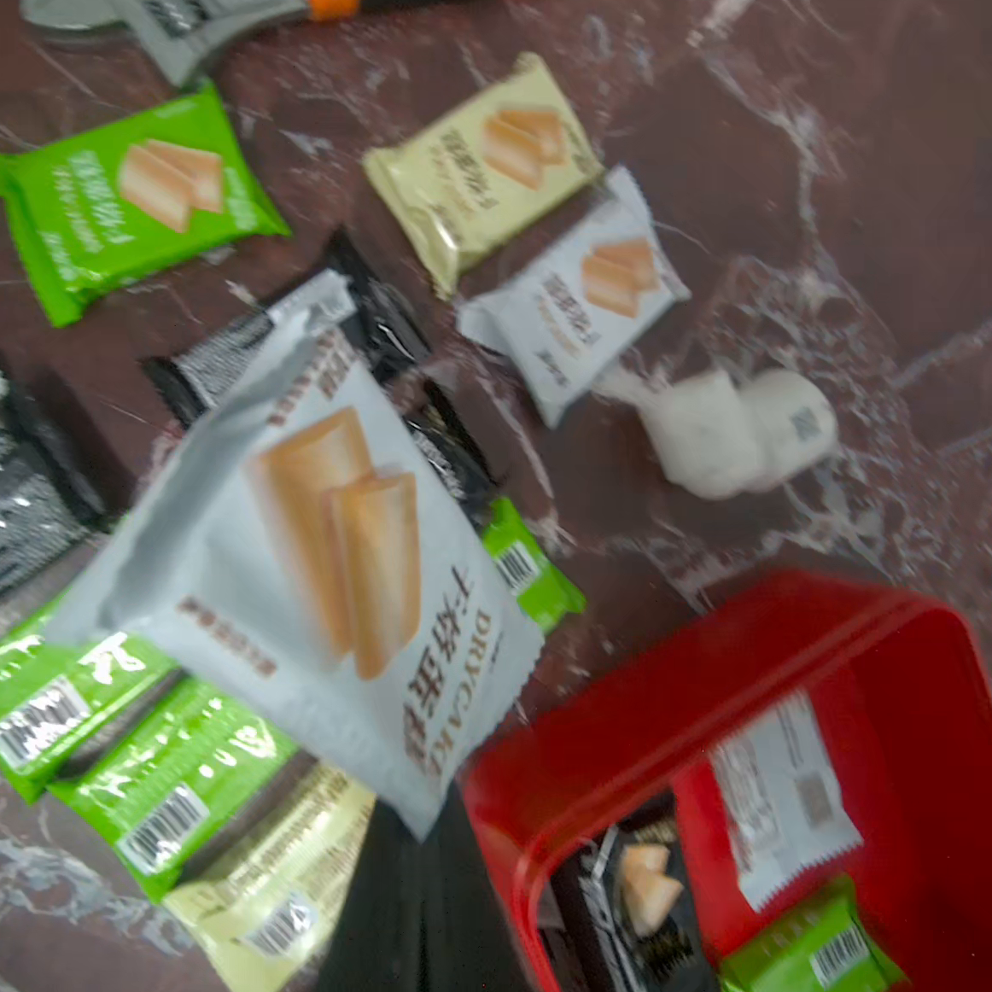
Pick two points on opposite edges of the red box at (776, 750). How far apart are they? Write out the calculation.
Physical size ≈ 14.2 cm
Opposite edges: (776, 574), (776, 916)
Apparent size = 916 - 574 = 342 px
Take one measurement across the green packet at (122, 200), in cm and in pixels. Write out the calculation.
Physical size ≈ 7.6 cm
Opposite edges: (16, 244), (240, 152)
Apparent size = √((240 - 16)² + (244 - 152)²) = 242 px
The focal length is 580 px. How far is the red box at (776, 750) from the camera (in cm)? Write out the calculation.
Distance = focal length · physical size / apparent size = 580 · 14.2 / 342 = 24.1 cm
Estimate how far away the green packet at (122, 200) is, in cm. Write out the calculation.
Distance = focal length · physical size / apparent size = 580 · 7.6 / 242 = 18.2 cm
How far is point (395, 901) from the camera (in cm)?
6.7
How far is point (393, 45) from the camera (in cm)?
21.8
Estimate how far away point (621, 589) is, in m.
0.24
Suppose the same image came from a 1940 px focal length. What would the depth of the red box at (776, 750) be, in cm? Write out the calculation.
Distance = focal length · physical size / apparent size = 1940 · 14.2 / 342 = 80.5 cm
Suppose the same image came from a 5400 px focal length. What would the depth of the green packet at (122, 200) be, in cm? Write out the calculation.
Distance = focal length · physical size / apparent size = 5400 · 7.6 / 242 = 169.6 cm
